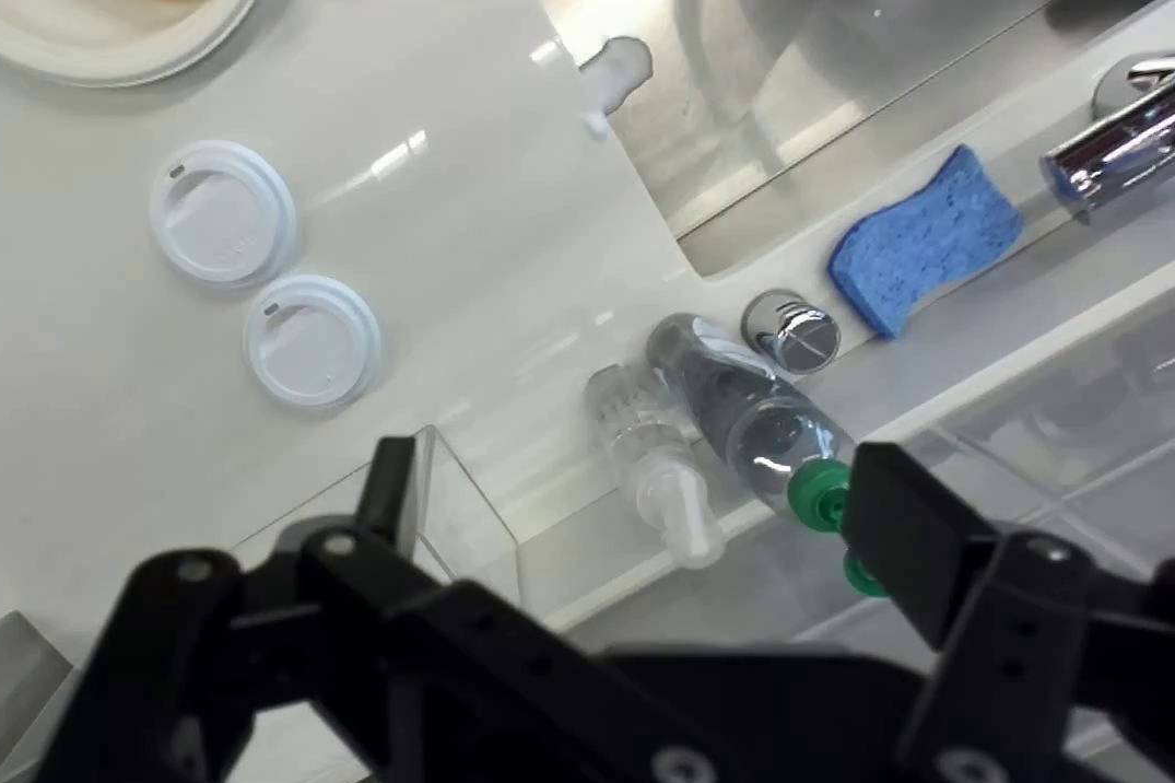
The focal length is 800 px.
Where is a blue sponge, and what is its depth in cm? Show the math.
Location: (919, 244)
Opposite edges: (894, 204), (953, 280)
Size in the image = sqrt((953 - 894)^2 + (280 - 204)^2) = 96 px
Real size: about 6.3 cm
Distance = focal length * real size / size in the image = 800 * 6.3 / 96 = 52.5 cm
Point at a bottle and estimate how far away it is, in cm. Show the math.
Location: (662, 482)
Opposite edges: (620, 484), (690, 451)
Size in the image = sqrt((690 - 620)^2 + (484 - 451)^2) = 77 px
Real size: about 4.4 cm
Distance = focal length * real size / size in the image = 800 * 4.4 / 77 = 45.7 cm
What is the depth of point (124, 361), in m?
0.539
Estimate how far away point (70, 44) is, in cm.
46.7
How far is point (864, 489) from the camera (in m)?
0.155
